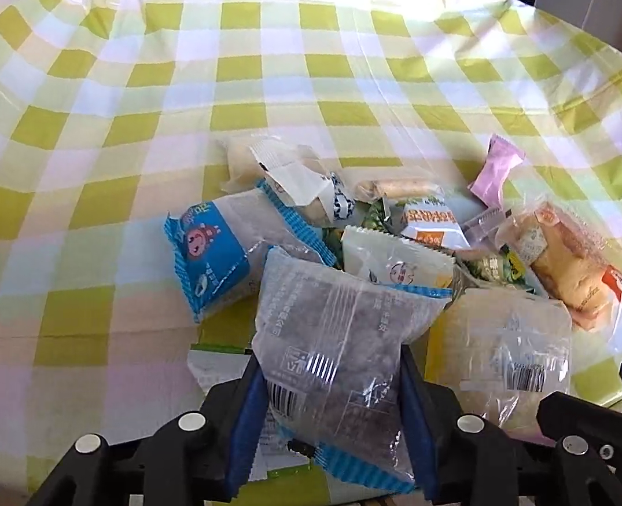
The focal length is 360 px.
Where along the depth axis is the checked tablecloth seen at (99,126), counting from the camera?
It's about 31.5 centimetres away.
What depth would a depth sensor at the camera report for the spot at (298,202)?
19.1 centimetres.
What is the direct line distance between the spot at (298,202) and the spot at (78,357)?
Roughly 15.9 centimetres in a straight line.
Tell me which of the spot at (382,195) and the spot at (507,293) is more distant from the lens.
The spot at (382,195) is further.
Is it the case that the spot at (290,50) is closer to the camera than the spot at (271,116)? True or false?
false
